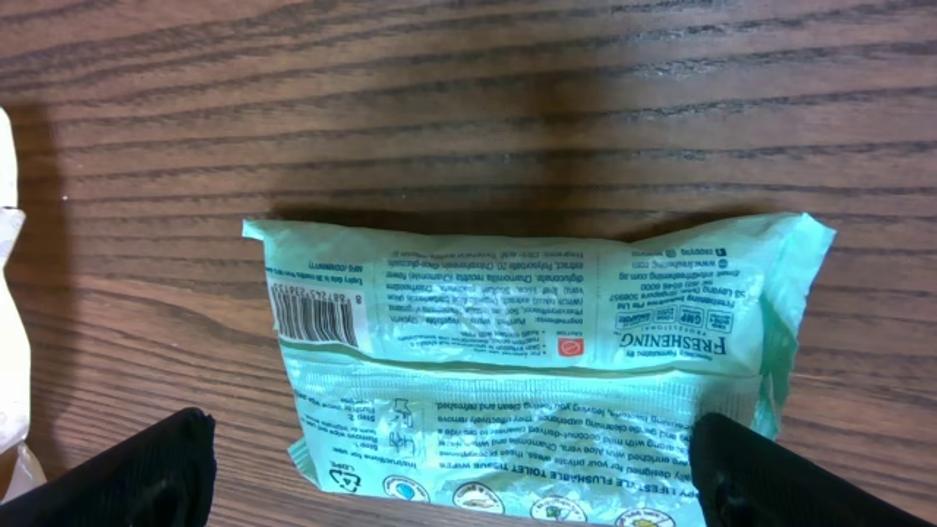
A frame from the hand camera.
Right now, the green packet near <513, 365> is 1.9 cm from the gripper tips.
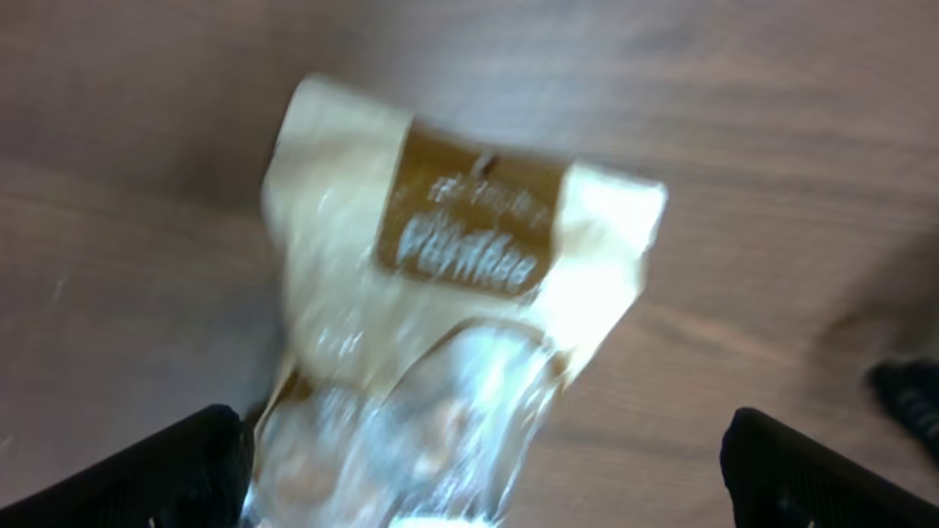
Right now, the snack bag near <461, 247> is 9.5 cm from the gripper tips.
